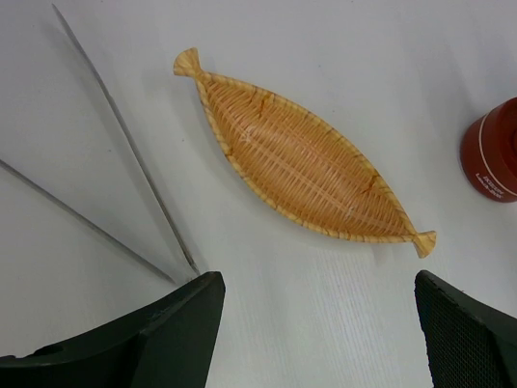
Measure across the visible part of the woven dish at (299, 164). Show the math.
Real size ~ 25.5 cm
Edge pixels: (173, 64), (395, 241)
Size in the image = sqrt((395 - 173)**2 + (241 - 64)**2) = 284 px
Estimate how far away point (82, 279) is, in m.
0.314
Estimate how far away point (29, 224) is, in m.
0.309
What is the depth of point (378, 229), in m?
0.382
